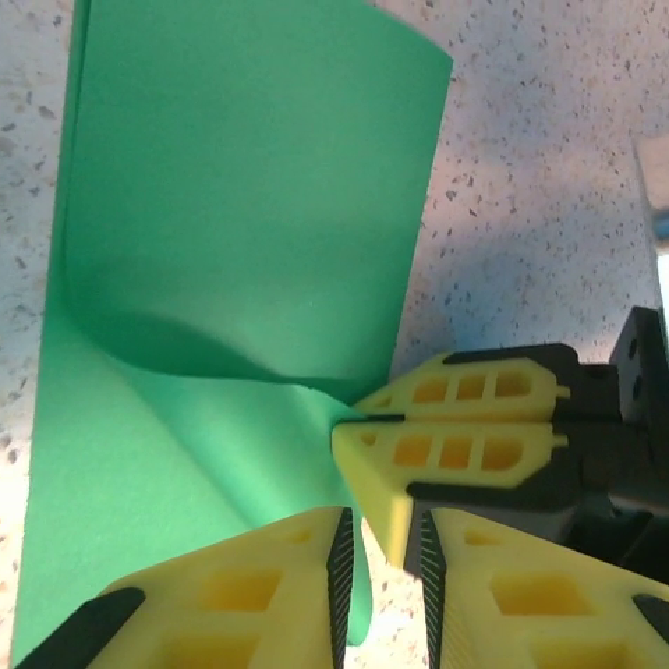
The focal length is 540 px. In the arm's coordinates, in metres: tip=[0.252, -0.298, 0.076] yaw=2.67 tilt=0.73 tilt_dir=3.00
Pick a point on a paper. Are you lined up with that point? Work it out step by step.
Paper: at (241, 209)
Spot straight below the gripper: (234, 422)
Error right in the image ≈ 0.008 m
Error up in the image ≈ 0.053 m
Image right, in the arm's axes = (cos(yaw), sin(yaw)) = (cos(2.67), sin(2.67)) = (-0.891, 0.454)
Image up, in the arm's axes = (-sin(yaw), cos(yaw)) = (-0.454, -0.891)
Move = error right * image right + error up * image up = 0.008 * (-0.891, 0.454) + 0.053 * (-0.454, -0.891) = (-0.031, -0.044) m
Goal = tip + move = (0.252, -0.298) + (-0.031, -0.044) = (0.221, -0.342) m
Length of the move = sqrt((-0.031)^2 + (-0.044)^2) = 0.054 m
Lined up (within 0.02 m)? 0.054 >= 0.02, so no
